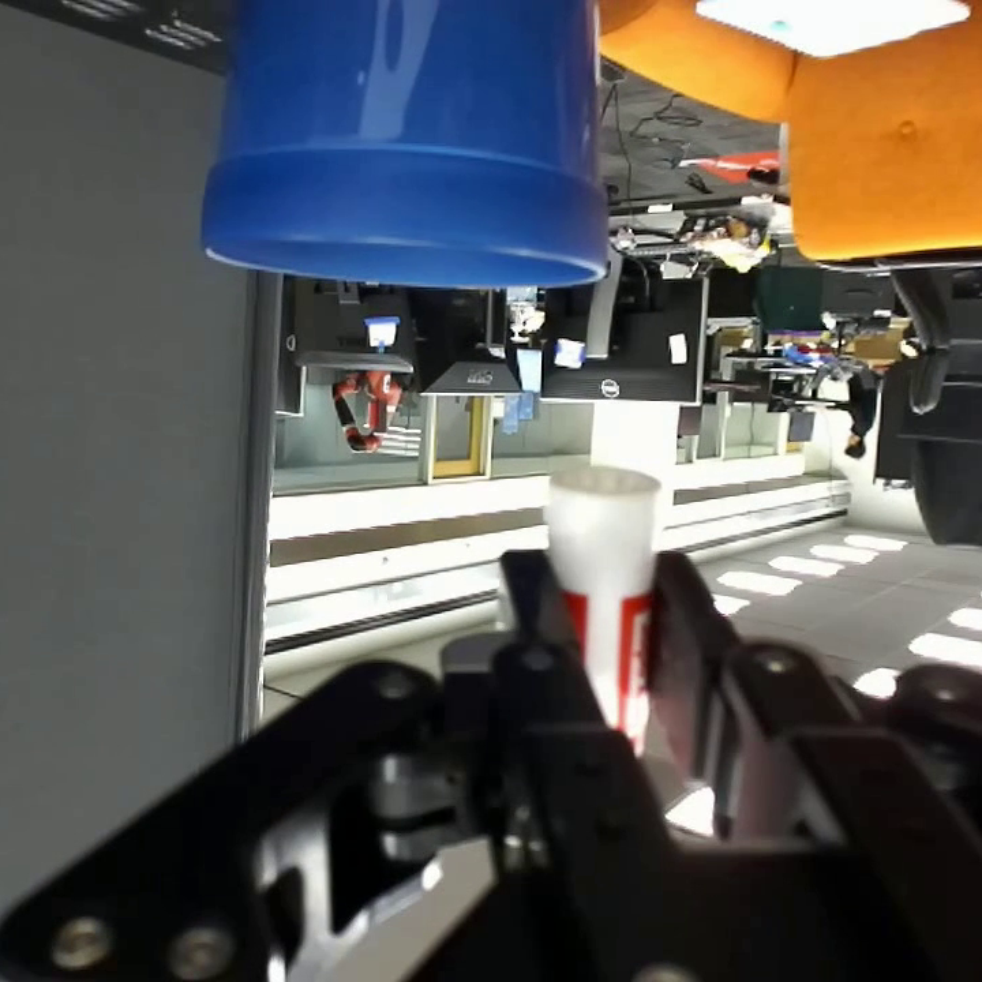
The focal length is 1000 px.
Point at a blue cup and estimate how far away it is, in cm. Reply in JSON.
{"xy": [407, 158], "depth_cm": 17.8}
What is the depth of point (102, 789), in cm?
66.6
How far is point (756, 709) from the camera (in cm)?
11.9
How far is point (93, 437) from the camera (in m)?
0.632
